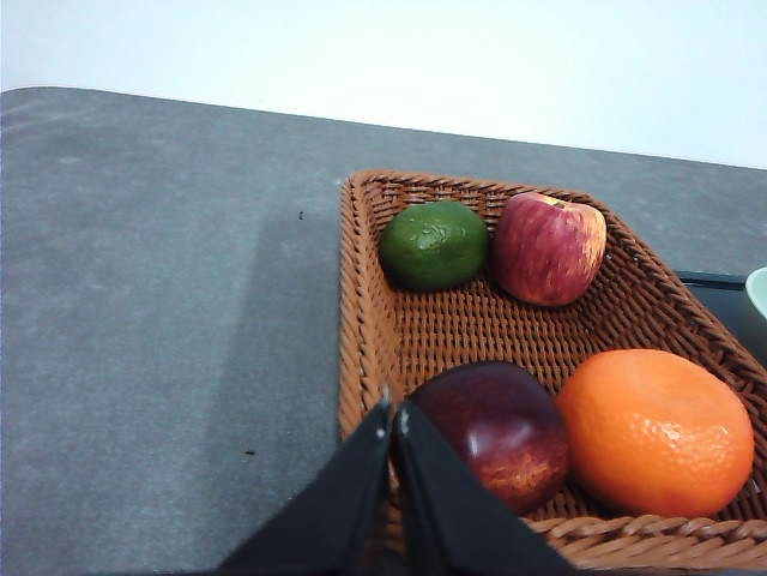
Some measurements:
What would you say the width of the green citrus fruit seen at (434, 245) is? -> The true width of the green citrus fruit seen at (434, 245) is 7.4 centimeters.
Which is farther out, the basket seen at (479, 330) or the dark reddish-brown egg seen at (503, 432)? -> As for the basket seen at (479, 330) and the dark reddish-brown egg seen at (503, 432), the farther away is the basket.
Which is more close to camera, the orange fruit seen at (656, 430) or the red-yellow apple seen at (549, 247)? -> Between the orange fruit seen at (656, 430) and the red-yellow apple seen at (549, 247), the one that comes first in depth is the orange fruit.
